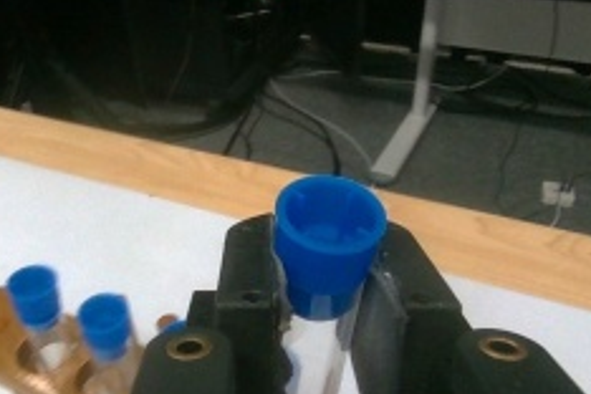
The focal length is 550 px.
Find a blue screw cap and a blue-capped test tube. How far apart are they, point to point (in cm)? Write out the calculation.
Blue screw cap: at (104, 309), depth ≈ 17.8 cm
Blue-capped test tube: at (329, 210), depth ≈ 8.0 cm
Difference across the image ≈ 6.6 cm
Depth difference = 17.8 − 8.0 = 9.8 cm
Straight-line distance = √(difference across the image² + depth difference²) = √(6.6² + 9.8²) = 11.8 cm
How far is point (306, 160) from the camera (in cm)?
161.4
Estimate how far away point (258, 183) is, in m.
0.472
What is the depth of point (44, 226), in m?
0.411
